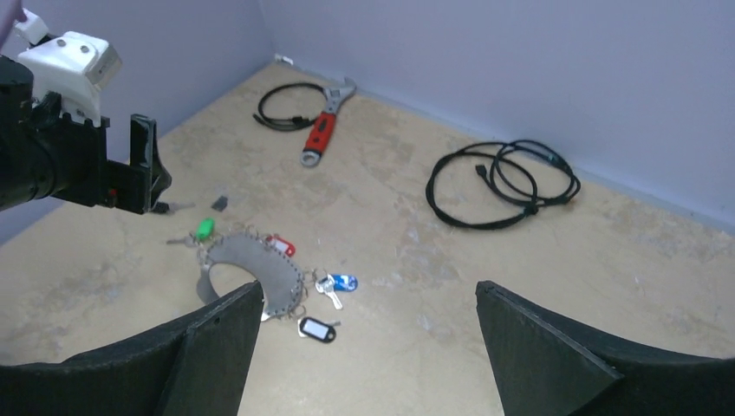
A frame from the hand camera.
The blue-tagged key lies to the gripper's left.
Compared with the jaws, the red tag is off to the left.
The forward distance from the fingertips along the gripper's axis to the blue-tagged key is 20 cm.
